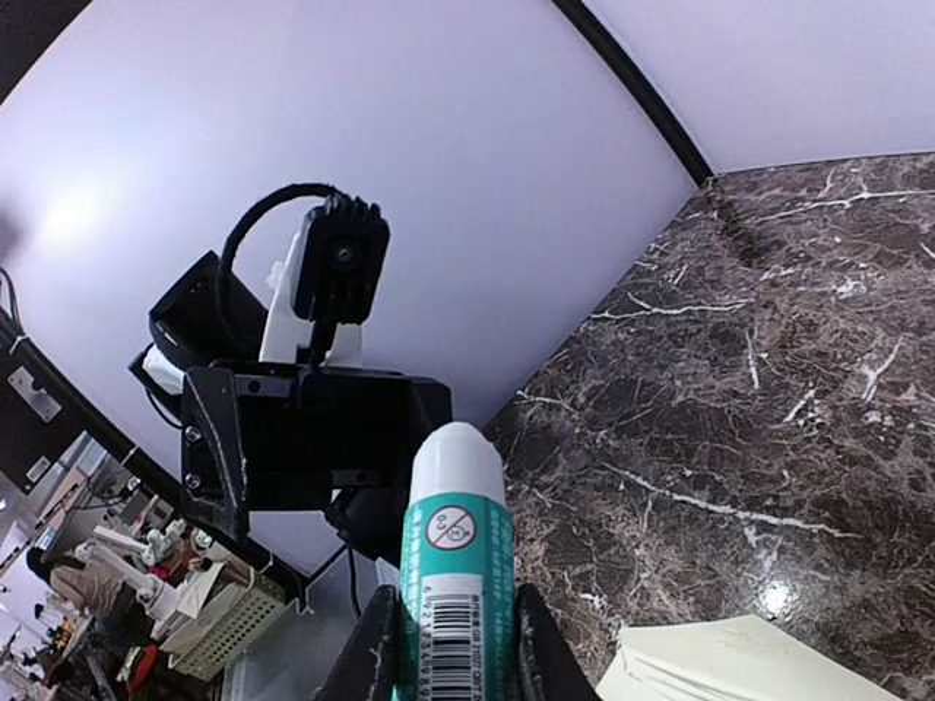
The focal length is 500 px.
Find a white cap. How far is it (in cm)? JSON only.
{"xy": [456, 460], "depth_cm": 10.7}
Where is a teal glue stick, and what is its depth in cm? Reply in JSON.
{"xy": [456, 580], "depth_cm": 8.4}
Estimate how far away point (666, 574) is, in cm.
33.9
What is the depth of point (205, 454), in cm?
18.9
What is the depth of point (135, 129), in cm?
57.8
